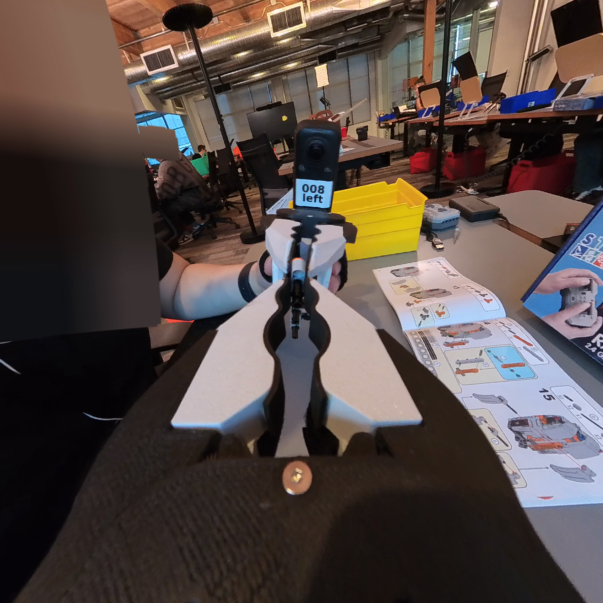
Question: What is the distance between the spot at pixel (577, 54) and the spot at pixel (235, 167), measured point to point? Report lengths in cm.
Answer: 271.7 cm

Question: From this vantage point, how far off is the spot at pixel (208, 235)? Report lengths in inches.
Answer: 143.6 in

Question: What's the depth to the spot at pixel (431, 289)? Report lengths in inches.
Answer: 15.0 in

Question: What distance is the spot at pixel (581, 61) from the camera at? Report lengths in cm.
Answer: 164.1 cm

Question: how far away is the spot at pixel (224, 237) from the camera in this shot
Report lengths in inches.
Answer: 133.4 in

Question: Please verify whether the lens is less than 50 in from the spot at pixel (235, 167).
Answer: no

